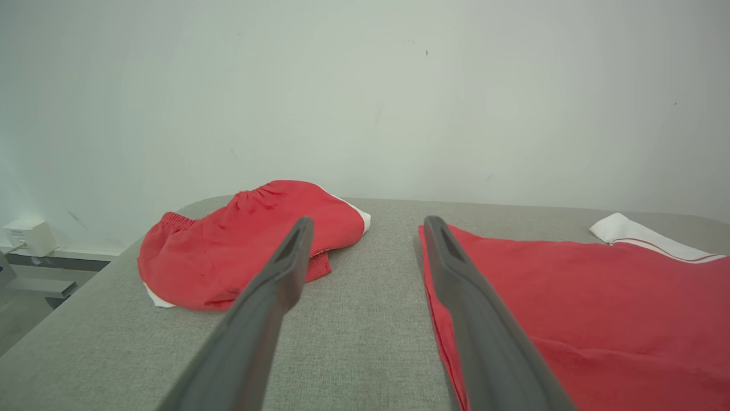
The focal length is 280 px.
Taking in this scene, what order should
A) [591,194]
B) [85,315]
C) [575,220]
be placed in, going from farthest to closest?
1. [591,194]
2. [575,220]
3. [85,315]

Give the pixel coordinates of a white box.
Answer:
[28, 237]

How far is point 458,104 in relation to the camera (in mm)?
574

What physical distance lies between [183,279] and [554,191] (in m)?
0.750

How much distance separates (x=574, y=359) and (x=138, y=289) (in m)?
0.405

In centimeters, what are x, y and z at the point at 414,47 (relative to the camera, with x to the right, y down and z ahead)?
(9.1, -33.0, 53.0)

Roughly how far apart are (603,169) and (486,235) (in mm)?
491

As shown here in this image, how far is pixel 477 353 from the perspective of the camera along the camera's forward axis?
6.3 cm

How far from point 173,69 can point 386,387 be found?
0.685m

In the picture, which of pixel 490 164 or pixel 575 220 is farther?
pixel 490 164

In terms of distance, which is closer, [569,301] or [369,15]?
[569,301]

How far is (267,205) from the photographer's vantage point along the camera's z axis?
1.224ft

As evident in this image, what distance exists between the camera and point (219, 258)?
0.868 ft

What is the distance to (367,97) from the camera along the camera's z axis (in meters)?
0.569

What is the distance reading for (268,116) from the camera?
1.914 ft

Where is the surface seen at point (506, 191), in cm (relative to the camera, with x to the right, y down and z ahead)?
(33.2, -6.1, 65.7)

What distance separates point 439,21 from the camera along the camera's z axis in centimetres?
51.2

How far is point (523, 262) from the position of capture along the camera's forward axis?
1.021ft
